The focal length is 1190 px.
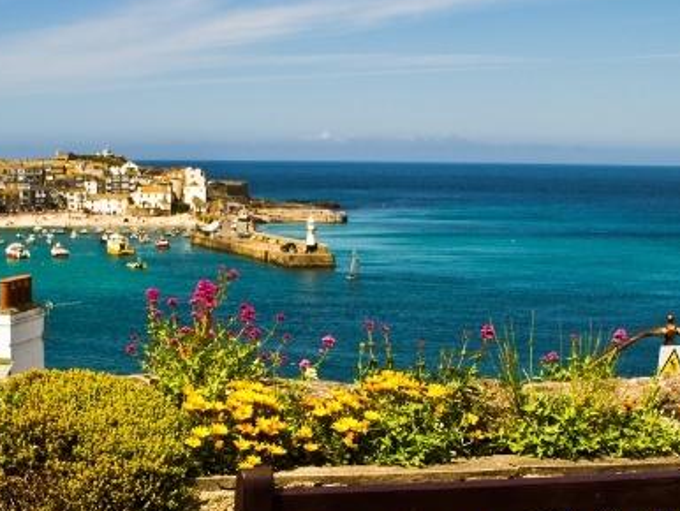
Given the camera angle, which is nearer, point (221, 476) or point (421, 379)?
point (221, 476)

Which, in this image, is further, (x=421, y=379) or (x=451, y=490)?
(x=421, y=379)

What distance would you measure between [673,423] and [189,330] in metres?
2.56

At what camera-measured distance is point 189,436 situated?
5162mm

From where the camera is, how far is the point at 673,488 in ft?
11.3

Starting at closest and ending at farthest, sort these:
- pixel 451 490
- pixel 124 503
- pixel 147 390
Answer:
pixel 451 490 → pixel 124 503 → pixel 147 390

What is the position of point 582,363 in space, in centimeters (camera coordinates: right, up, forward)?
(137, -62, 675)

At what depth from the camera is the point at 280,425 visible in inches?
213

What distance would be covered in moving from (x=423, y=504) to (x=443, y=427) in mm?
2556

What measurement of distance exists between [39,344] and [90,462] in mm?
13611

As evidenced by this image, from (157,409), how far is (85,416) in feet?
1.24

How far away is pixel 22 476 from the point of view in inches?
187

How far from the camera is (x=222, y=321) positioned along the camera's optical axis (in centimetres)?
685

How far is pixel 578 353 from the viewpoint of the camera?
6.97 metres

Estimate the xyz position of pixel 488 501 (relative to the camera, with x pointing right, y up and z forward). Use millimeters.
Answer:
(408, -674, 3226)

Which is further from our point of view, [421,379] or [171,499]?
[421,379]

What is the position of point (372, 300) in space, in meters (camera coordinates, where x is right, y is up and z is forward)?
(2.06, -2.90, 75.72)

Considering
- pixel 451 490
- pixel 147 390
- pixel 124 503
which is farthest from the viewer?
pixel 147 390

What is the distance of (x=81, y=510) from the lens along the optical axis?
15.2 ft

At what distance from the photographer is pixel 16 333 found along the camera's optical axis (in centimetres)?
1667

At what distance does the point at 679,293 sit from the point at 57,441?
258 ft

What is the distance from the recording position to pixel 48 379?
5.70 meters

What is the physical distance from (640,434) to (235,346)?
2.08m
